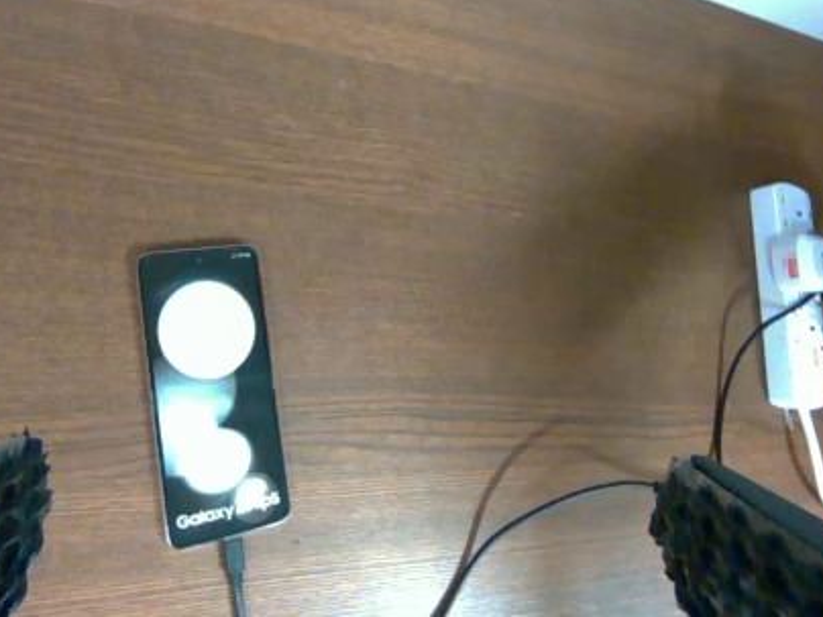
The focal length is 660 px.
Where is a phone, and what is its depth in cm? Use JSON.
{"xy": [198, 282], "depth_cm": 39.0}
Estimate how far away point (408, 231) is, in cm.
46.6
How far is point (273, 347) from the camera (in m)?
0.410
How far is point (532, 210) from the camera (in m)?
0.518
